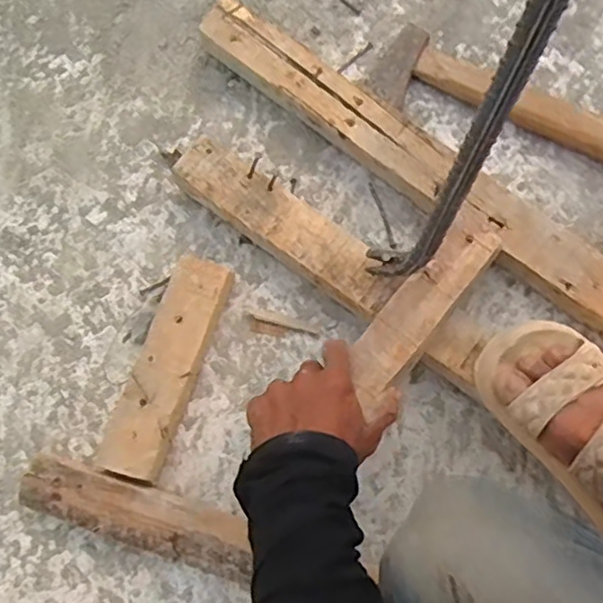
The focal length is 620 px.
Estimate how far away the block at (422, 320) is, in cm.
55.9
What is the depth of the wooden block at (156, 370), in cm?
60.0
